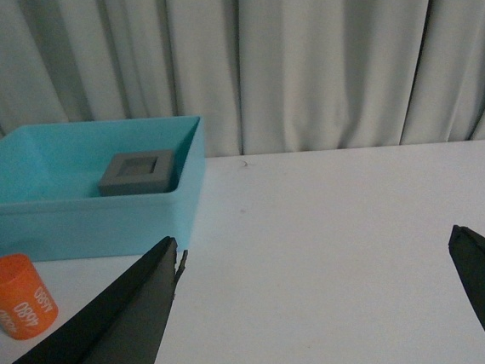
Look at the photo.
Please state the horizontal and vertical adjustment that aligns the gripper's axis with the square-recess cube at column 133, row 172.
Left: 0.208 m, down: 0.182 m.

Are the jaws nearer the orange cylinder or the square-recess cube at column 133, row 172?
The orange cylinder.

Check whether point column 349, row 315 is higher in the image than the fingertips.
No.

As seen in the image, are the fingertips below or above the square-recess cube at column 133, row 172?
Below.

